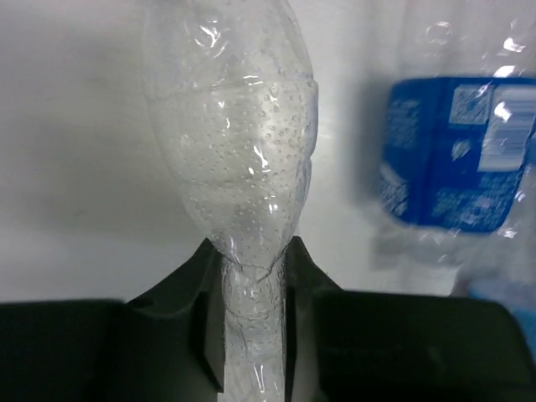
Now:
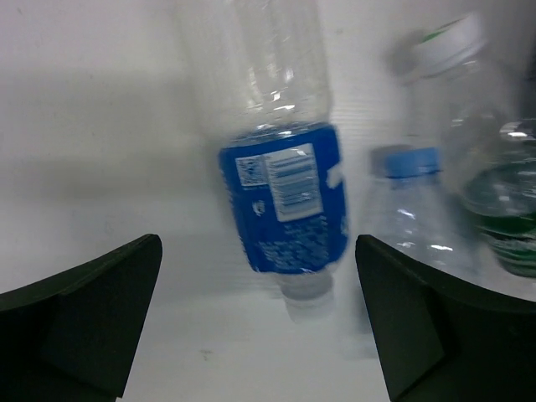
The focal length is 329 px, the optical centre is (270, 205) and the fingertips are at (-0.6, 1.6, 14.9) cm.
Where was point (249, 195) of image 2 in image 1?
[452, 135]
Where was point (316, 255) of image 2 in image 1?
[495, 218]
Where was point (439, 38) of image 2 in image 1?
out of view
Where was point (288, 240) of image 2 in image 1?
[475, 194]
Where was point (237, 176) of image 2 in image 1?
[447, 109]
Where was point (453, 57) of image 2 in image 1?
out of view
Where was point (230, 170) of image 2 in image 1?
[434, 102]
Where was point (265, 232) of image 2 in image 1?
[450, 181]
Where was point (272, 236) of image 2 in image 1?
[459, 188]
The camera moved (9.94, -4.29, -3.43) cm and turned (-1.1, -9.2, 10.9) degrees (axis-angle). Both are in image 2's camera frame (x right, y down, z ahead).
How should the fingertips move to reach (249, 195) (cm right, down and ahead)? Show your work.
Match in image 1: (452, 135)
Lens distortion: small
Corrected for the turn = (452, 135) rotated by (1.1, 9.2, -10.9) degrees = (509, 78)
Shift in x = 509 - 249 = 260 px
Pixels from centre = 509 - 270 = 239 px
Depth = (focal length × move right - pixels from centre × move ahead) / shift = (329 × 9.94 - 239 × (-3.43)) / 260 = (3270.26 - (-819.77)) / 260 = 4090.03 / 260 = 15.7 cm
Right of the camera = (x - centre x) × depth / focal length = (249 - 270) × 15.7 / 329 = -1.0 cm
Down from the camera = (y - centre y) × depth / focal length = (195 - 205) × 15.7 / 329 = -0.5 cm
From the fingertips = (right, down, depth) - fingertips = (-1.0, -0.5, 15.7) - (-0.6, 1.6, 14.9) = (-0.4, -2.1, 0.8) cm
Would closing now pinch that exact spot? no
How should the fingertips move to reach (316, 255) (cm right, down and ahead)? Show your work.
Match in image 1: (495, 218)
Lens distortion: small
Corrected for the turn = (495, 218) rotated by (1.1, 9.2, -10.9) degrees = (580, 159)
Shift in x = 580 - 316 = 264 px
Pixels from centre = 580 - 270 = 310 px
Depth = (focal length × move right - pixels from centre × move ahead) / shift = (329 × 9.94 - 310 × (-3.43)) / 264 = (3270.26 - (-1063.3)) / 264 = 4333.56 / 264 = 16.4 cm
Right of the camera = (x - centre x) × depth / focal length = (316 - 270) × 16.4 / 329 = 2.3 cm
Down from the camera = (y - centre y) × depth / focal length = (255 - 205) × 16.4 / 329 = 2.5 cm
From the fingertips = (right, down, depth) - fingertips = (2.3, 2.5, 16.4) - (-0.6, 1.6, 14.9) = (2.9, 0.9, 1.5) cm
Would closing now pinch that exact spot? maybe
